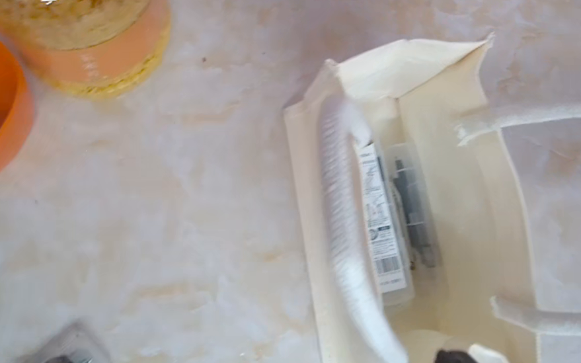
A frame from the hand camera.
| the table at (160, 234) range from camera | 38.4 centimeters |
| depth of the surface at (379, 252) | 34.3 centimeters |
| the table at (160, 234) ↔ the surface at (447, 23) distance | 35.7 centimeters |
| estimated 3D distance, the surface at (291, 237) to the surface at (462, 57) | 19.8 centimeters |
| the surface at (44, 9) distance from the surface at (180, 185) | 18.3 centimeters |
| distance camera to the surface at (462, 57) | 31.9 centimeters |
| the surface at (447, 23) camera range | 47.8 centimeters |
